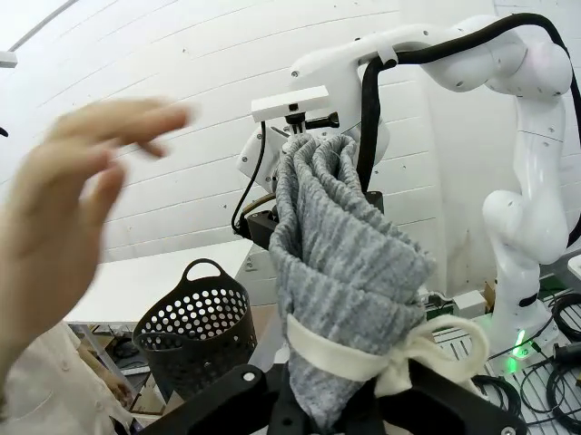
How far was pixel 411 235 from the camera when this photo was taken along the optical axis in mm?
1734

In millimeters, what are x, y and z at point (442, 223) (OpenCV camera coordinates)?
(852, 8, 1689)

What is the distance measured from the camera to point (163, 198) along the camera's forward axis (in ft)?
6.000

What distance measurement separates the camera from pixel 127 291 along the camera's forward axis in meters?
1.213

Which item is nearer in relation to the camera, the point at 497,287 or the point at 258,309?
the point at 497,287

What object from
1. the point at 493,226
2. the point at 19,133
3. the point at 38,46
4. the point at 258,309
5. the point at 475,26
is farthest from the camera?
the point at 19,133

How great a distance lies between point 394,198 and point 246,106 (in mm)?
924

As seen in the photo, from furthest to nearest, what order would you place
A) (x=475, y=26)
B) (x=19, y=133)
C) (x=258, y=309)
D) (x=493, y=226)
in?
(x=19, y=133) → (x=258, y=309) → (x=493, y=226) → (x=475, y=26)

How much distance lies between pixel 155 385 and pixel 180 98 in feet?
5.558

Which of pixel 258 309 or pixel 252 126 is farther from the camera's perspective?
pixel 252 126

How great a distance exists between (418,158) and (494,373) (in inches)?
47.61

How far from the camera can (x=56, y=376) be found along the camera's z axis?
40.8 centimetres

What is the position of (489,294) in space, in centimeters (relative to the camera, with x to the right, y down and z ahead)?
(106.6, 38.9, 149.0)

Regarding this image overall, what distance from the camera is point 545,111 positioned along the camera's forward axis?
476 mm

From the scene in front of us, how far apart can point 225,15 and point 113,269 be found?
57.29 inches

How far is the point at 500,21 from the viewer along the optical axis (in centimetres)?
37.3

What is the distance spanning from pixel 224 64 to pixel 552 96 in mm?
1555

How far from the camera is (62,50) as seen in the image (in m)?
1.539

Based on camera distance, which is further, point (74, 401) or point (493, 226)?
point (493, 226)

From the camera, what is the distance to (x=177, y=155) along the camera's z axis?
68.92 inches

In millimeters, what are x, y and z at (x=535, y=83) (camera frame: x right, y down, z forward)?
(444, -249, 434)

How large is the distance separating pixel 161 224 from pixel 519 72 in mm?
1883

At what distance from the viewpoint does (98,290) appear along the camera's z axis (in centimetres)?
129.5
